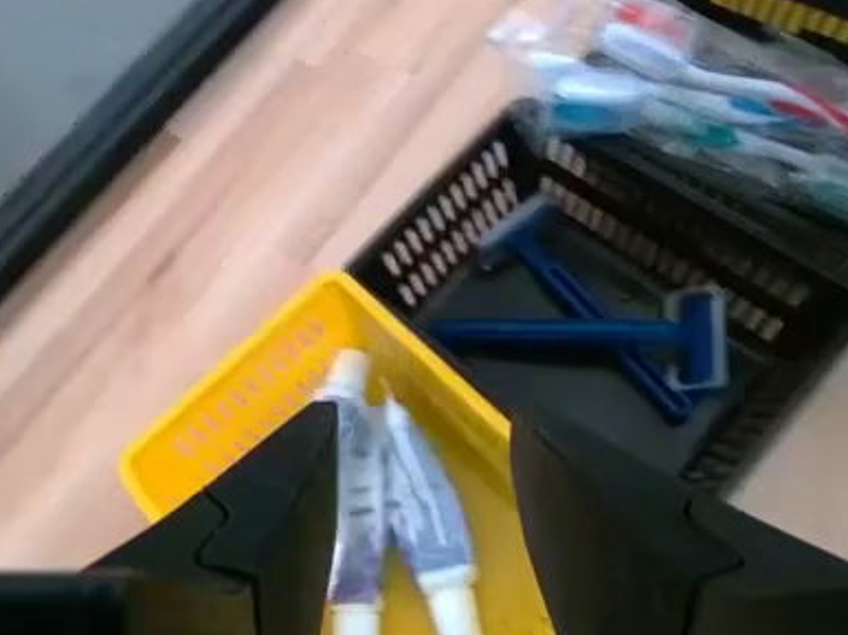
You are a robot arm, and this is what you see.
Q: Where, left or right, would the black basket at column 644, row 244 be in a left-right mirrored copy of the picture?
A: left
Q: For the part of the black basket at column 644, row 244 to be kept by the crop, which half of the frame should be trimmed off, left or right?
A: left
